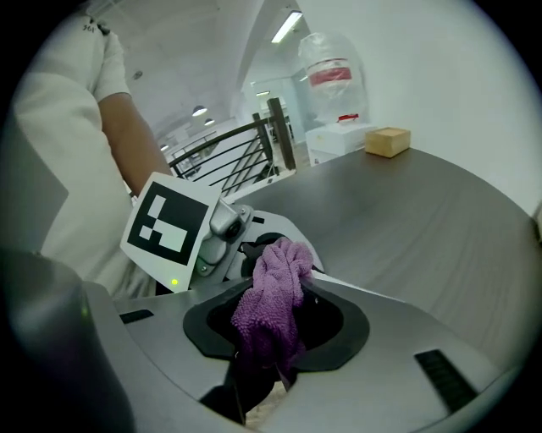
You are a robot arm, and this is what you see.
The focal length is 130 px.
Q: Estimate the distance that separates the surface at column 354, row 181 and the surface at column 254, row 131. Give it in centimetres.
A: 284.4
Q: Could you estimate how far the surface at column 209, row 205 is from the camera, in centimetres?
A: 10.0
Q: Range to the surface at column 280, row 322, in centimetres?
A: 6.5
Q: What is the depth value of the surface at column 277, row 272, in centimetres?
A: 9.3
